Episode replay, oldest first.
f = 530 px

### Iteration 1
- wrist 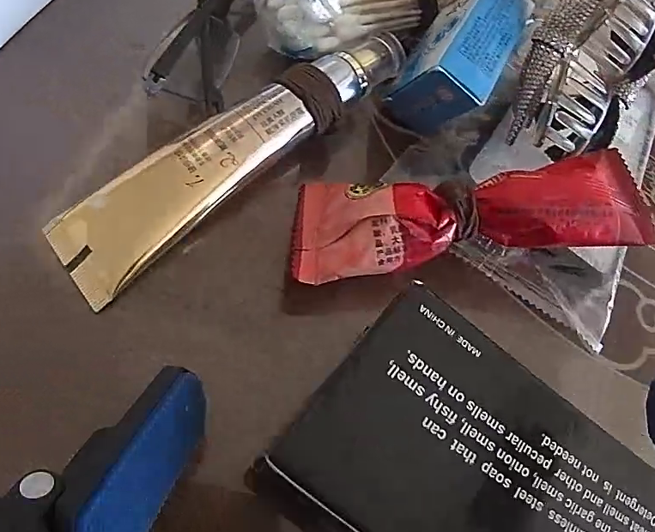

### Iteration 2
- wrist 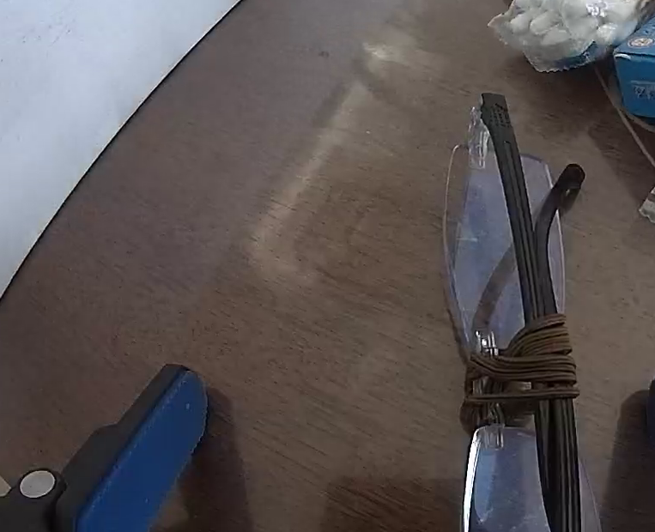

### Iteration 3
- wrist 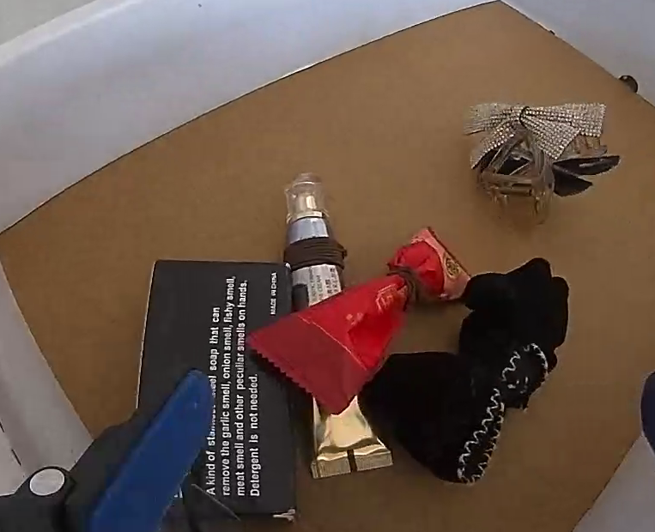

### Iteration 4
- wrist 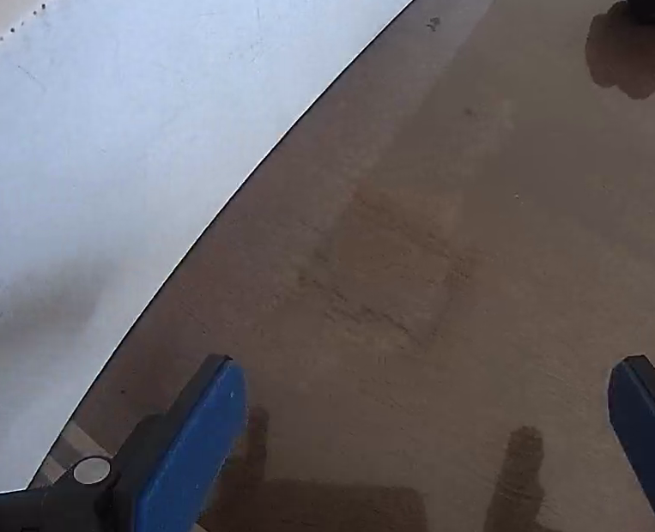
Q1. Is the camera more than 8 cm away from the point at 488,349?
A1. Yes

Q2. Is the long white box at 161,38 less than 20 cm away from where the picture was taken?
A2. Yes

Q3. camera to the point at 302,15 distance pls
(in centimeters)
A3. 15.0 cm

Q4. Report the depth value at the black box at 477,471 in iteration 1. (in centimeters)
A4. 12.1 cm

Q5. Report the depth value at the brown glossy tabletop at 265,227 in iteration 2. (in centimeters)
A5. 14.5 cm

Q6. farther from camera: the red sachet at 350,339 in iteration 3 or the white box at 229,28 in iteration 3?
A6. The white box

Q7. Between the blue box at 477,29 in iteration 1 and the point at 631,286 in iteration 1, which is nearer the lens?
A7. The blue box at 477,29 in iteration 1

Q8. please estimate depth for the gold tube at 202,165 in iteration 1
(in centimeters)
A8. 15.8 cm

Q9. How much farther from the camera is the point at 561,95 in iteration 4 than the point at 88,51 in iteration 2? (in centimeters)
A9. 5.6 cm

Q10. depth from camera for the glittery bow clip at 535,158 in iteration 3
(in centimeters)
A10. 26.2 cm

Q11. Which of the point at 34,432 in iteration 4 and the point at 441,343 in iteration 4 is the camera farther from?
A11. The point at 441,343 in iteration 4

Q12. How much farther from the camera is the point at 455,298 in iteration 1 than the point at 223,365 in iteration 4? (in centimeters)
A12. 6.2 cm

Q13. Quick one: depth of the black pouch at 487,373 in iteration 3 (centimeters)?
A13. 19.3 cm

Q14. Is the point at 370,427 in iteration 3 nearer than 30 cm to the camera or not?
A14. Yes

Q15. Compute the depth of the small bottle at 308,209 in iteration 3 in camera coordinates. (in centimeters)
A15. 25.4 cm

